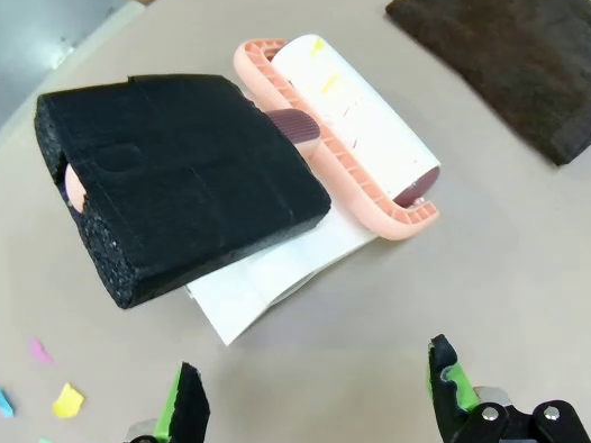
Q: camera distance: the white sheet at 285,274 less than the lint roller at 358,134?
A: Yes
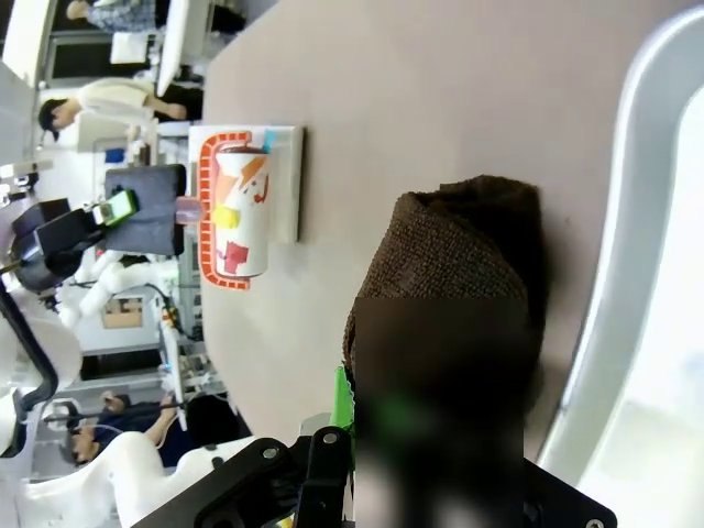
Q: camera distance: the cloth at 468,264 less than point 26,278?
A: Yes
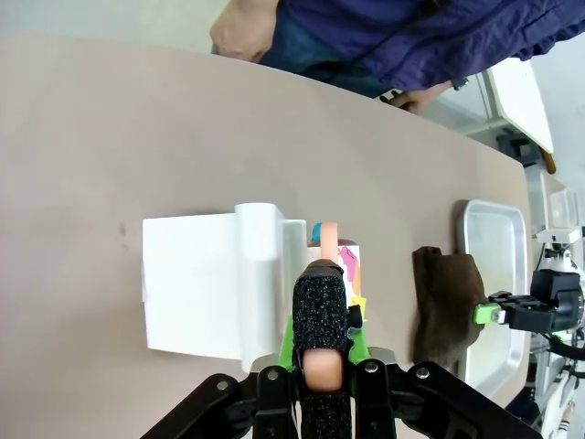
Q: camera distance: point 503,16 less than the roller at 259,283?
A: No
